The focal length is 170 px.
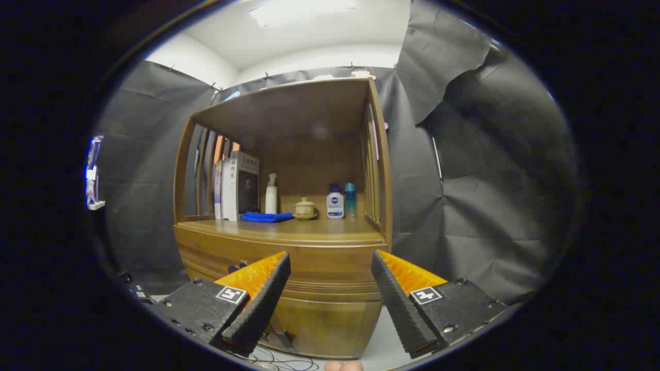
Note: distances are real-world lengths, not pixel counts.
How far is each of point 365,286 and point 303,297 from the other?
119 millimetres

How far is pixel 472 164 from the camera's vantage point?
1.808 ft

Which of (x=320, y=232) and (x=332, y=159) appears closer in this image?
(x=320, y=232)

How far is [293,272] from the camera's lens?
0.852 feet

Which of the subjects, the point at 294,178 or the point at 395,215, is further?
the point at 395,215

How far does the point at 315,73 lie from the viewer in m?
0.968

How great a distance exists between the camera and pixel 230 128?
477mm

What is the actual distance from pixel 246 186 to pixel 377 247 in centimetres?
50.6

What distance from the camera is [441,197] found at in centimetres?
73.7

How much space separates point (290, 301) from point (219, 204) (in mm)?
439

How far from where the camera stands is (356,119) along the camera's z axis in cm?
49.0

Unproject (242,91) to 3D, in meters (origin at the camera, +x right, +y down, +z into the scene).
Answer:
(-0.772, -0.968, 1.014)

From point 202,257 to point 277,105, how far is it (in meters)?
0.489

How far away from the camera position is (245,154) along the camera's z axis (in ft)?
1.770

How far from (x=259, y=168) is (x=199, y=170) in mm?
272

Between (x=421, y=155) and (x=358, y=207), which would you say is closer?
(x=358, y=207)

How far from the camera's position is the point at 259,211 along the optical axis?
0.641 m

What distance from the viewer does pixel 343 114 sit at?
45.7cm

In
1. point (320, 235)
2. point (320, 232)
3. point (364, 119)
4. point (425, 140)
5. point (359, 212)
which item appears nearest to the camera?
point (320, 235)

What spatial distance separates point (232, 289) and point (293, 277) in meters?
0.225

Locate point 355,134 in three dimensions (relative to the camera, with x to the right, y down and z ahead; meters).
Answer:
(0.083, -0.256, 0.616)

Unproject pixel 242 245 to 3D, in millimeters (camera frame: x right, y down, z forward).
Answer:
(-174, 116, 272)

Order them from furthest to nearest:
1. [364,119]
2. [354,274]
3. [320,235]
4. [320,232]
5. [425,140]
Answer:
[425,140] → [364,119] → [320,232] → [320,235] → [354,274]
